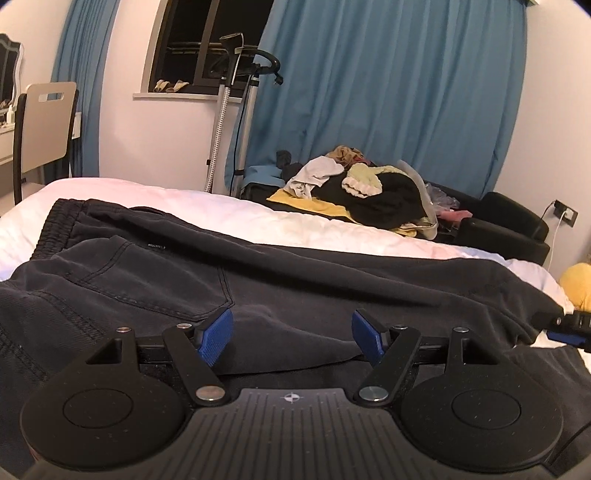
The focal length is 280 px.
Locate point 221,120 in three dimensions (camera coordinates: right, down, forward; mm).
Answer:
(-289, -539, 1060)

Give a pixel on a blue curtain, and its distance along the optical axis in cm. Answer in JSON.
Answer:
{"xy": [387, 96], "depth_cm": 130.2}

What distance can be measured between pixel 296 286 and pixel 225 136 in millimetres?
1121

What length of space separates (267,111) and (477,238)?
116.2 cm

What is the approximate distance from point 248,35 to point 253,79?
56.5 cm

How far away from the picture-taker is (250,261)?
1.148ft

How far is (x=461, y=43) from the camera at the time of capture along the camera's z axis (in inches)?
42.50

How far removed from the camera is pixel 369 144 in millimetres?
1442

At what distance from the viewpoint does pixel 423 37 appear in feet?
3.556

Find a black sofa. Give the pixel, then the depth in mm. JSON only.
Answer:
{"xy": [506, 218], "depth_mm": 1295}

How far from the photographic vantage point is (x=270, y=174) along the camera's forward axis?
133.0cm

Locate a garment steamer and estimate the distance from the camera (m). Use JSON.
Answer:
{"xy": [247, 123], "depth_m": 1.084}

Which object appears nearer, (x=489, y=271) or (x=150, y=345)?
(x=150, y=345)

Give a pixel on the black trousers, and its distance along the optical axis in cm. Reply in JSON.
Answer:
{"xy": [258, 265], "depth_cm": 35.1}

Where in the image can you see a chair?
(44, 121)

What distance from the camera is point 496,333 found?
32.2 cm

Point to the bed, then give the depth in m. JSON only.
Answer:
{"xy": [207, 201], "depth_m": 0.531}

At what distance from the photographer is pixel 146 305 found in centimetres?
22.7

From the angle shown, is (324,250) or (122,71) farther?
(122,71)

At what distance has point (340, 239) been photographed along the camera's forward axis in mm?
526

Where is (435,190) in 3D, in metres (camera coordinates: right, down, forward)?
(0.831, -0.336, 1.420)

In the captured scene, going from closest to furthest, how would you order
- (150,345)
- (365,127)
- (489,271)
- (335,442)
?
(335,442) < (150,345) < (489,271) < (365,127)

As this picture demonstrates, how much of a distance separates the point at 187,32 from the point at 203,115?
59.4 cm
